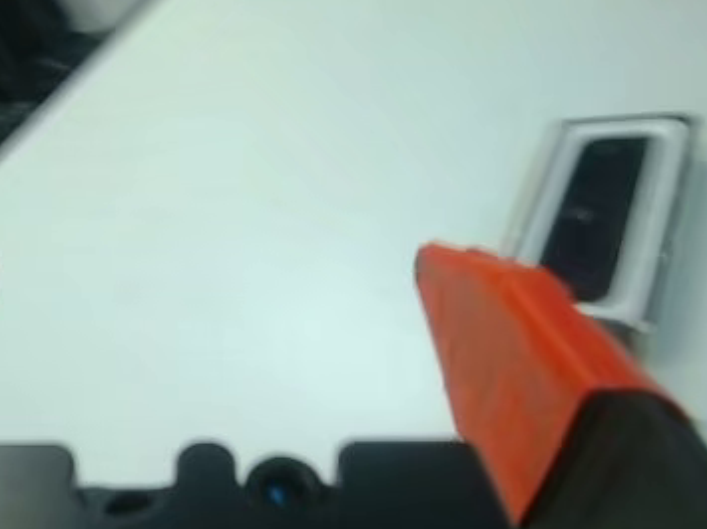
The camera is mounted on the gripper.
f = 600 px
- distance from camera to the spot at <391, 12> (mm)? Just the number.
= 481
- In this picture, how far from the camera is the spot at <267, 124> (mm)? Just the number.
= 432
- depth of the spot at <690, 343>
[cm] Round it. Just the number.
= 23
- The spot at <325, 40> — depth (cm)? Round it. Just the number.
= 49
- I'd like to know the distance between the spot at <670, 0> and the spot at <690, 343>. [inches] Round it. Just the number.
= 9
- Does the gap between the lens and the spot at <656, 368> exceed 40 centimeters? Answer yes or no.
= No
